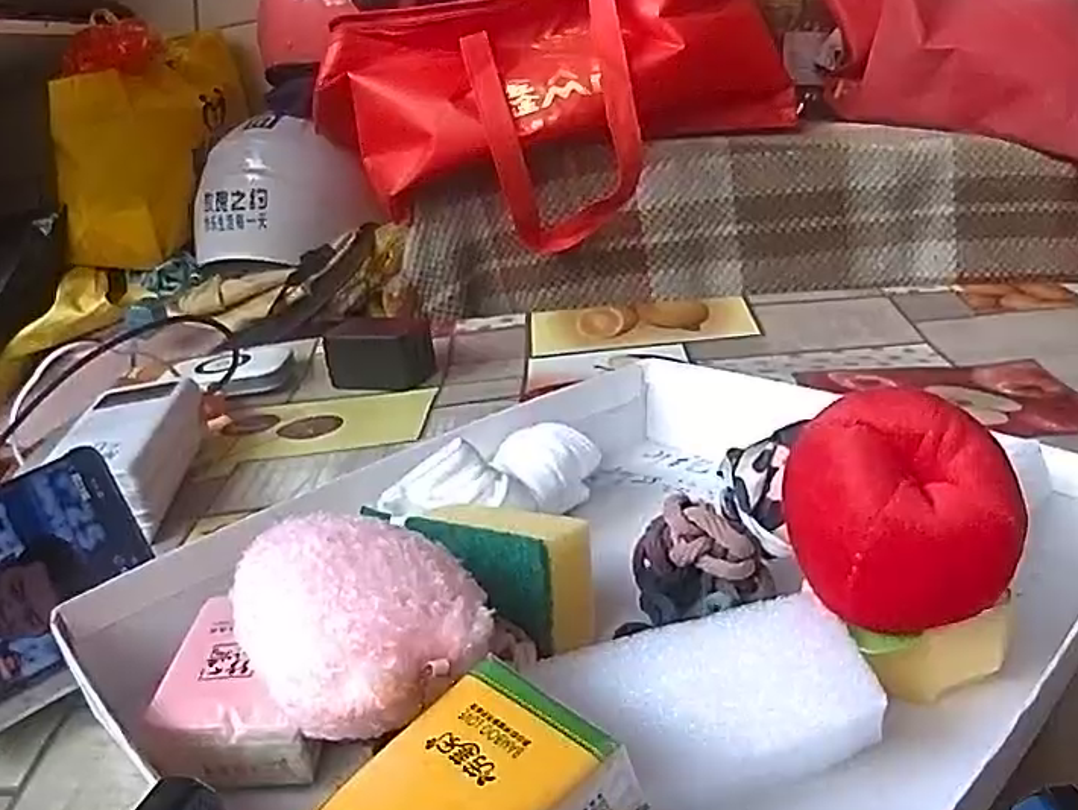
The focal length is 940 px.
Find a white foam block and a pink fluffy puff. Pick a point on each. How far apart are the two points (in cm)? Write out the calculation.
White foam block: pixel (721, 701), depth ≈ 23.3 cm
Pink fluffy puff: pixel (357, 625), depth ≈ 21.9 cm
Difference across the image ≈ 9.1 cm
Depth difference = 23.3 − 21.9 = 1.4 cm
Total distance = √(difference across the image² + depth difference²) = √(9.1² + 1.4²) = 9.2 cm
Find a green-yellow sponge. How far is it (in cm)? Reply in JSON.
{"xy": [532, 564], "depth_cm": 27.2}
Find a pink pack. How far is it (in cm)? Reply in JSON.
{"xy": [213, 686], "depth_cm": 24.5}
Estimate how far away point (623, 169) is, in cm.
69.6
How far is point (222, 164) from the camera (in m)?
0.85
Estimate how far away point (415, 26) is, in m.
0.72
